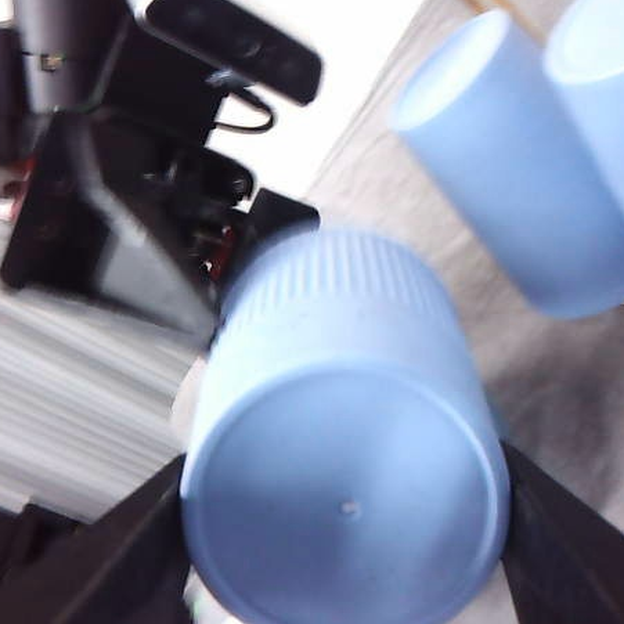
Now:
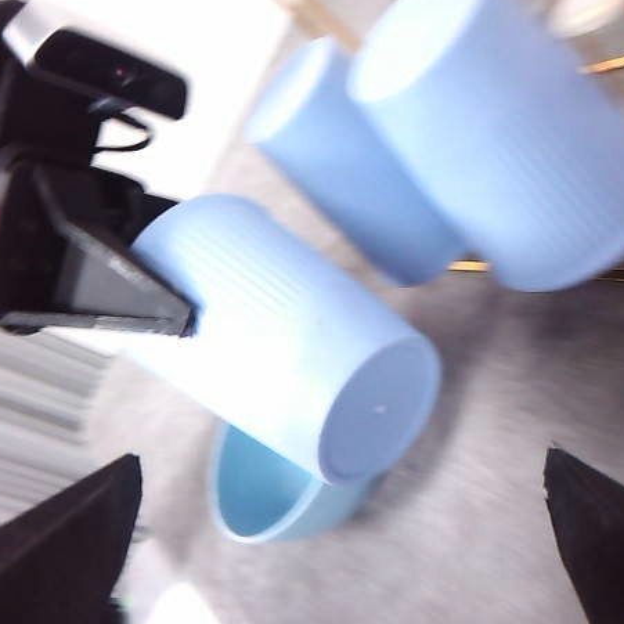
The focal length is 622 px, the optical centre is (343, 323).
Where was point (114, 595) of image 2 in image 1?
[179, 599]
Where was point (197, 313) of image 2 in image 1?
moved
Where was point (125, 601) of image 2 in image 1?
[193, 608]
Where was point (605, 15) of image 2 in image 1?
out of view
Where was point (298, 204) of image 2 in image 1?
[417, 206]
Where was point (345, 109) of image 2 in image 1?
[519, 97]
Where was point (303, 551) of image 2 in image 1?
hidden
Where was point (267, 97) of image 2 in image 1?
[417, 79]
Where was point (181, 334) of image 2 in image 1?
moved
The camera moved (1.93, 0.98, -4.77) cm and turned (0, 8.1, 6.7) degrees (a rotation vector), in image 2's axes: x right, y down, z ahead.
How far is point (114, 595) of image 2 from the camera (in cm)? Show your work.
Same point in image 1: (179, 599)
Lens distortion: small
With the camera's turn undone = (179, 599) rotated by (0, -8.1, -6.7) degrees = (117, 635)
Parallax in y = 635 - 595 = 40 px
Pixels from centre = 635 - 323 = 312 px
Depth = (focal length · move down - pixels from centre · move ahead) / parallax = (622 · 0.98 - 312 · (-4.77)) / 40 = (609.56 - (-1488.24)) / 40 = 2097.8 / 40 = 52.4 cm
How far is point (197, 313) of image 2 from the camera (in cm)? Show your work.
Same point in image 1: it moved, so can't triangulate
Depth by eye ≈ 21.9 cm
